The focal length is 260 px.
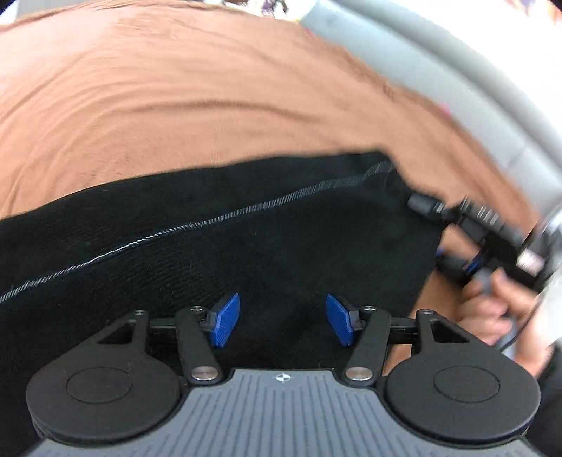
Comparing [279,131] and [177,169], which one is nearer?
[177,169]

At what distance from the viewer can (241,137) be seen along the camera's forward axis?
0.967 ft

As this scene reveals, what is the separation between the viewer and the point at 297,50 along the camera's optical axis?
78.7 centimetres

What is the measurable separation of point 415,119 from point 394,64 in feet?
1.651

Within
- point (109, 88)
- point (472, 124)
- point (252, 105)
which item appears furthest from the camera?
point (472, 124)

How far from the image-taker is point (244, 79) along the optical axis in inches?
16.60

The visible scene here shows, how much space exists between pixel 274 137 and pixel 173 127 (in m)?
0.128

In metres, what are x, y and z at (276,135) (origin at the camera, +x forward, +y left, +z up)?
(0.331, 0.006, 0.127)

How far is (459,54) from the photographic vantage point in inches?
30.15

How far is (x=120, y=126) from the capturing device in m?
0.227

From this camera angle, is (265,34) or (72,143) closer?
(72,143)

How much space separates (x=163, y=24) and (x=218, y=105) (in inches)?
20.98

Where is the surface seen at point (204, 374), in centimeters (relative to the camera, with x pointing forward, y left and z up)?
(6.2, 2.1, -3.8)

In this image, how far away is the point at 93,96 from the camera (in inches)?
9.40

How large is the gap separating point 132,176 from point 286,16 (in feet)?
6.380

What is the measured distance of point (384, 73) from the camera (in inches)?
38.83

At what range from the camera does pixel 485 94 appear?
740 millimetres

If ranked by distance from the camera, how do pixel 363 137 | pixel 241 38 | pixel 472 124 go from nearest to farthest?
pixel 363 137, pixel 241 38, pixel 472 124

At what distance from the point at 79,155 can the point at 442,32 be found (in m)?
1.425

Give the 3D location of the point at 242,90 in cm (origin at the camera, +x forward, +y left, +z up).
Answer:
(38.3, 6.4, 23.1)

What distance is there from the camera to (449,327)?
0.253 ft

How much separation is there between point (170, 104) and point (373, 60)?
1.134 metres
